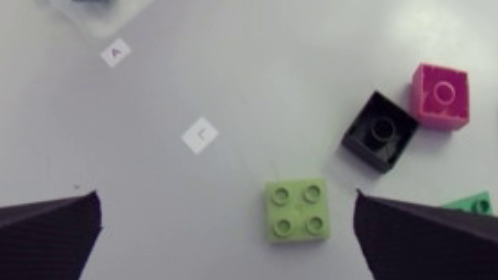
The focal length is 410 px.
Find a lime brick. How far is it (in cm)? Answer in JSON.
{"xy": [295, 209], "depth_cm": 19.7}
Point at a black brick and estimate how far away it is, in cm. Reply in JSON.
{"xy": [381, 131], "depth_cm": 21.0}
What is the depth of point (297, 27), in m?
0.255
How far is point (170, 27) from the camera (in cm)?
26.8
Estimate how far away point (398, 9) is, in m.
0.250
